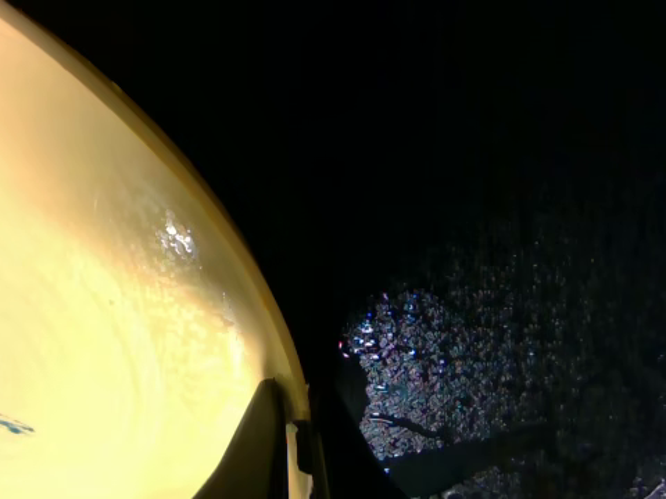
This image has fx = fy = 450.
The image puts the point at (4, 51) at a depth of 6 centimeters.
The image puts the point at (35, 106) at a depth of 7 centimeters.
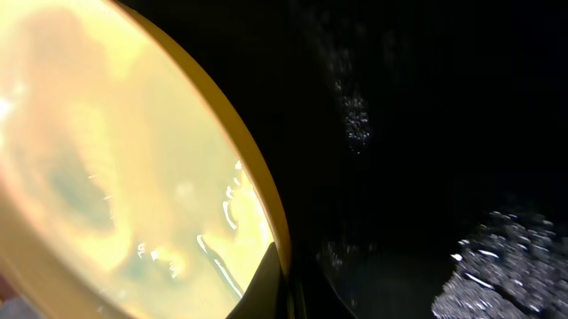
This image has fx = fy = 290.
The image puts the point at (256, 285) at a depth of 7 centimeters.
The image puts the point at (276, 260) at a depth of 8 centimeters.
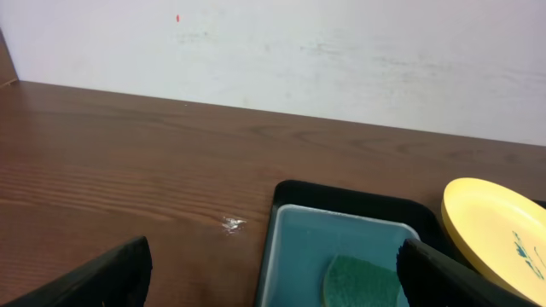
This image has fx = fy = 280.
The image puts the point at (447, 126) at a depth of 60 centimeters.
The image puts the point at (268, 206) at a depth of 35 centimeters.
